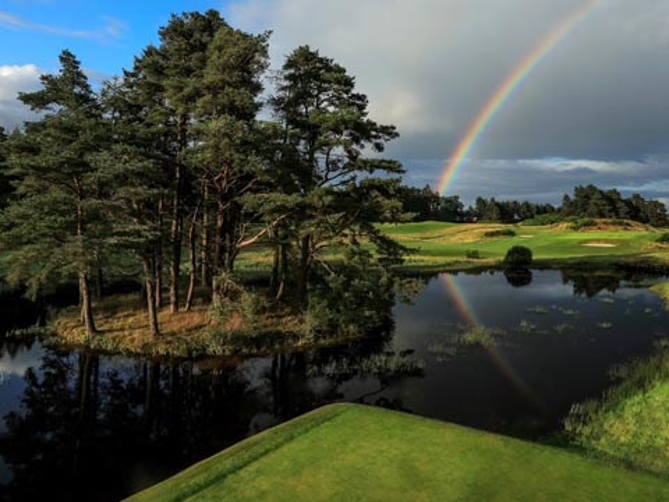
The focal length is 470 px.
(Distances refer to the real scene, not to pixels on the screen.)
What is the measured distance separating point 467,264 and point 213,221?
47.7m

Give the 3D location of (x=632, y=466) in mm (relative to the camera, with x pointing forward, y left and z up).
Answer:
(11897, -7686, -5560)

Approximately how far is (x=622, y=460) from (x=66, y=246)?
25.3 metres

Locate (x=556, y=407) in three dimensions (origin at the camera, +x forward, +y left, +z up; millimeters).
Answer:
(18294, -8796, -6201)

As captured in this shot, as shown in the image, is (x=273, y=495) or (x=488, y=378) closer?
(x=273, y=495)

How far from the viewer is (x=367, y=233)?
30.6 meters

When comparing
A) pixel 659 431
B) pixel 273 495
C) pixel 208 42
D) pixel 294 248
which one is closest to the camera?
pixel 273 495

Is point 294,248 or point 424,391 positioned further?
point 294,248

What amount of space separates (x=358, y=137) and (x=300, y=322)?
40.5ft

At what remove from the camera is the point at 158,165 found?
1102 inches

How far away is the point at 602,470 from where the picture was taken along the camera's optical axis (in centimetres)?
1060

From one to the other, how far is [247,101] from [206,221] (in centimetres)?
1076

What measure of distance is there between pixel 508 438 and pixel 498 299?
34035mm

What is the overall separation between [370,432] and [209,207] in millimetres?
23058

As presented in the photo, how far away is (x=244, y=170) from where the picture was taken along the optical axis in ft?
83.7

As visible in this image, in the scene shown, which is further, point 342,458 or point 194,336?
point 194,336

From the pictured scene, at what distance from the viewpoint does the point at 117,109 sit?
92.9ft

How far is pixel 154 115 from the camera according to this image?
27.5 meters

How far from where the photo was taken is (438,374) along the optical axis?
75.4ft

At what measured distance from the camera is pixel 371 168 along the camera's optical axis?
92.3 ft

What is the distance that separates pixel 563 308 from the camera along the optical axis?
3945 centimetres

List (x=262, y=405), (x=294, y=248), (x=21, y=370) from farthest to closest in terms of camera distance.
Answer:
1. (x=294, y=248)
2. (x=21, y=370)
3. (x=262, y=405)

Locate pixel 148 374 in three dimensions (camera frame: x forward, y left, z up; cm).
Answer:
(2293, 902, -599)
